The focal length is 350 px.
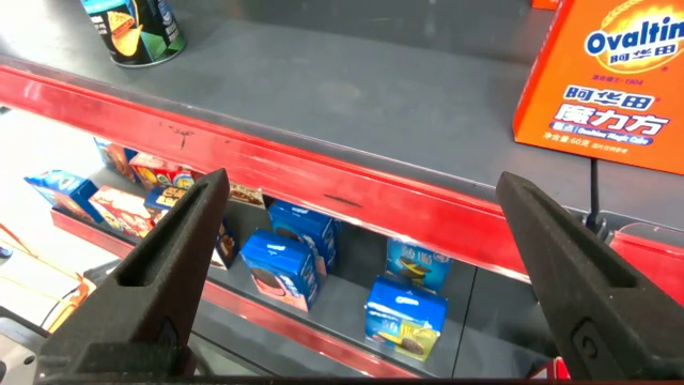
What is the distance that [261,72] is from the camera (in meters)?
0.29

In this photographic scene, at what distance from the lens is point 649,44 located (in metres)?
0.16

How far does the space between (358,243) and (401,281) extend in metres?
0.11

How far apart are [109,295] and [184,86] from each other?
0.26 m

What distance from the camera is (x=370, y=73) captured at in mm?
284

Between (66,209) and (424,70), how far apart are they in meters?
0.80

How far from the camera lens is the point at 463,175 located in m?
0.21

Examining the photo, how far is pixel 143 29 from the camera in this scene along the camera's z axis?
11.48 inches

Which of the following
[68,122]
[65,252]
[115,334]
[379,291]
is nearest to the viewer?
[115,334]

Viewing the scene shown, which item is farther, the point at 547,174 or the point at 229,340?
the point at 229,340

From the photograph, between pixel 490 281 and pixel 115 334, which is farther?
pixel 490 281

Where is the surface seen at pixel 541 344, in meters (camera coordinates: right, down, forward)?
(0.312, 0.238, 0.538)

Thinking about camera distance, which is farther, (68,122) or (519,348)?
(519,348)

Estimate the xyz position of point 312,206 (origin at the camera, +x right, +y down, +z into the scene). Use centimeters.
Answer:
(-2.0, 1.1, 25.0)

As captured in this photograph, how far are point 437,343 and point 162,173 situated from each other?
595 millimetres

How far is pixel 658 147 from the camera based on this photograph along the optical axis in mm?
189

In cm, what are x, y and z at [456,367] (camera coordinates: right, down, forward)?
(17.7, 26.6, 52.7)

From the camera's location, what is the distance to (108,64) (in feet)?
1.04

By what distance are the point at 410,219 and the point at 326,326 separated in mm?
407

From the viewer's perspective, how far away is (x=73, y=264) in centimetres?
113.5

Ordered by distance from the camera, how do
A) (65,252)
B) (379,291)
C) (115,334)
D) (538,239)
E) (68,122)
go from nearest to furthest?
1. (115,334)
2. (538,239)
3. (68,122)
4. (379,291)
5. (65,252)

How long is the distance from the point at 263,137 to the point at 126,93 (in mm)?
133

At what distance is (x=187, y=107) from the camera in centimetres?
26.7
